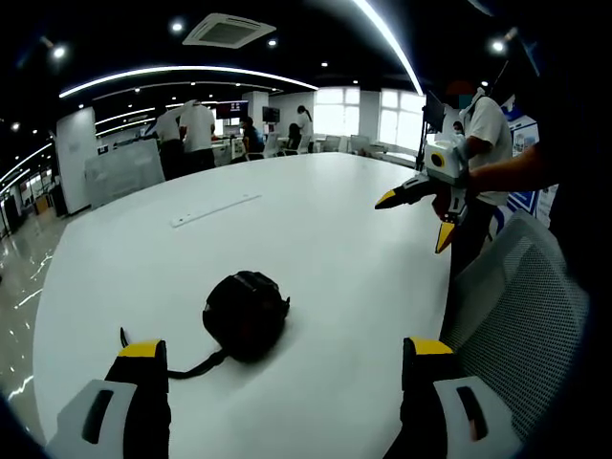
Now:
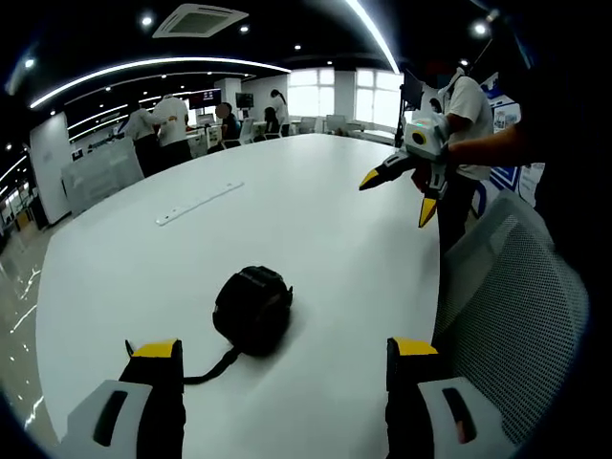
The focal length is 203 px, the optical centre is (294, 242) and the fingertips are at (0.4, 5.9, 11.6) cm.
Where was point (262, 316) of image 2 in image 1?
[253, 319]
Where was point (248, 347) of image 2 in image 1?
[236, 351]
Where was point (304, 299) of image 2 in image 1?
[302, 311]
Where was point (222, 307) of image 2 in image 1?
[213, 307]
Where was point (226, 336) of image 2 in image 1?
[214, 336]
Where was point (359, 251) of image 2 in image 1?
[368, 269]
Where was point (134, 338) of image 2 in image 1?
[129, 327]
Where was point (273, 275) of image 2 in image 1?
[268, 282]
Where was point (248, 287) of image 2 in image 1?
[240, 290]
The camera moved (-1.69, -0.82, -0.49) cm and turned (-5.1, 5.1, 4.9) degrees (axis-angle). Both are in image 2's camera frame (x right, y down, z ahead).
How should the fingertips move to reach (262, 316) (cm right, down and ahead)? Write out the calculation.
Match in image 1: (253, 319)
Lens distortion: small
With the camera's turn undone = (253, 319) rotated by (5.1, -5.1, -4.9) degrees = (241, 304)
Disparity in x = 241 - 262 = -21 px
Pixels from centre = 241 - 294 = -53 px
Depth = (focal length * move right - pixels from centre * move ahead) / disparity = (203 * (-1.69) - (-53) * (-0.49)) / (-21) = (-343.07 - 25.97) / (-21) = -369.04 / (-21) = 17.6 cm
Right of the camera: about -3.0 cm
Down from the camera: about 6.7 cm
Offset = (right, down, depth) - fingertips = (-3.0, 6.7, 17.6) - (0.4, 5.9, 11.6) = (-3.4, 0.8, 6.0) cm
Is that point where the fingertips would close? no
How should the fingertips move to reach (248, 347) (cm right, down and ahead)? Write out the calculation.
Match in image 1: (236, 351)
Lens distortion: noticeable, but triangulation still works here
With the camera's turn undone = (236, 351) rotated by (5.1, -5.1, -4.9) degrees = (228, 336)
Disparity in x = 228 - 248 = -20 px
Pixels from centre = 228 - 294 = -66 px
Depth = (focal length * move right - pixels from centre * move ahead) / disparity = (203 * (-1.69) - (-66) * (-0.49)) / (-20) = (-343.07 - 32.34) / (-20) = -375.41 / (-20) = 18.8 cm
Right of the camera: about -4.9 cm
Down from the camera: about 11.0 cm
Offset = (right, down, depth) - fingertips = (-4.9, 11.0, 18.8) - (0.4, 5.9, 11.6) = (-5.3, 5.1, 7.2) cm
Is that point where the fingertips would close? no
